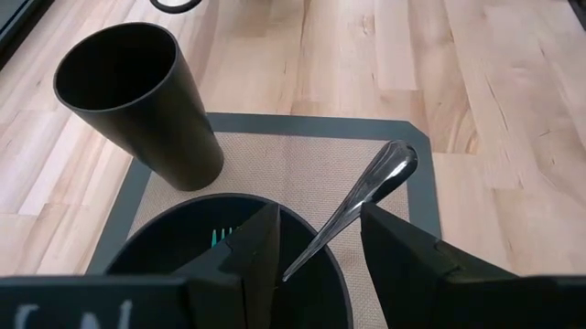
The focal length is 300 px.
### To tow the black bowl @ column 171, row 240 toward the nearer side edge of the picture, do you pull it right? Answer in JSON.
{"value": "no"}

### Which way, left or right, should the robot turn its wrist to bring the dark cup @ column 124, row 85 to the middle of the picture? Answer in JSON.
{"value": "left"}

